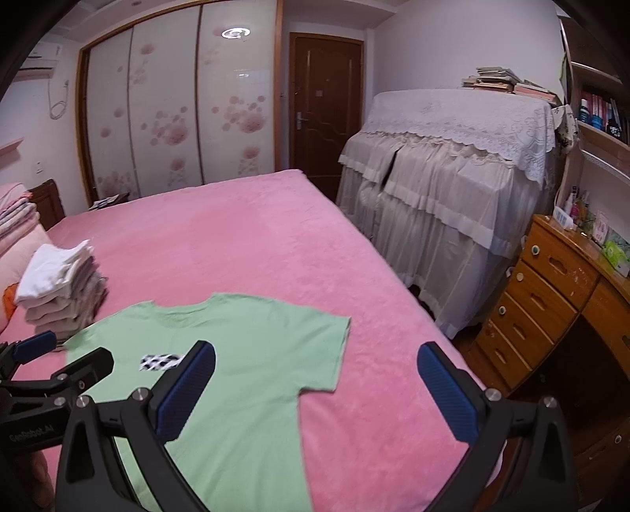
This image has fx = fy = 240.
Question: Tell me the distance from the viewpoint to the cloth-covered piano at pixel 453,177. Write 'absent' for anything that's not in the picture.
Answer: I'd estimate 33.5 inches.

